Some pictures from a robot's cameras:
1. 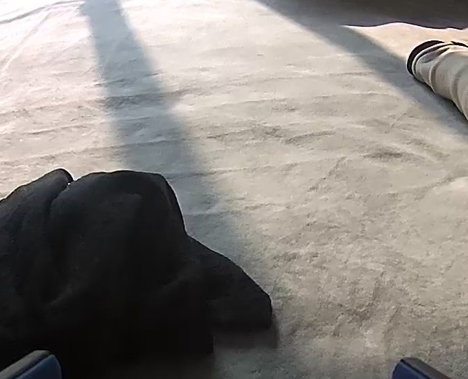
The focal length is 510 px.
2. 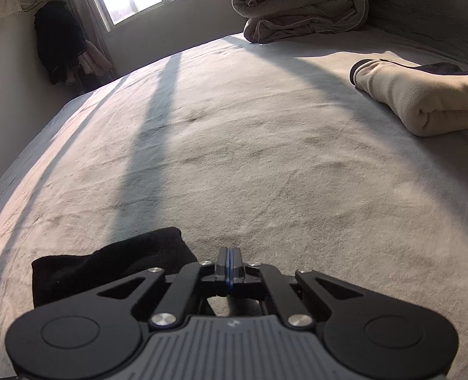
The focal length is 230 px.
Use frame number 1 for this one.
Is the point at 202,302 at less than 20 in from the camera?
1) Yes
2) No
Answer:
1)
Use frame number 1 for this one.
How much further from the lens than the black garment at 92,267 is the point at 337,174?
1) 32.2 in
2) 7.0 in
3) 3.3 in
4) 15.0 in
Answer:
2)
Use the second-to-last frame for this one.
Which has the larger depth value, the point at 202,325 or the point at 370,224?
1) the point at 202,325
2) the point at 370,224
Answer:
2)
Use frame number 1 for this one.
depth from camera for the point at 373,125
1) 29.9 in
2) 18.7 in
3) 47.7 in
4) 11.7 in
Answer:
2)
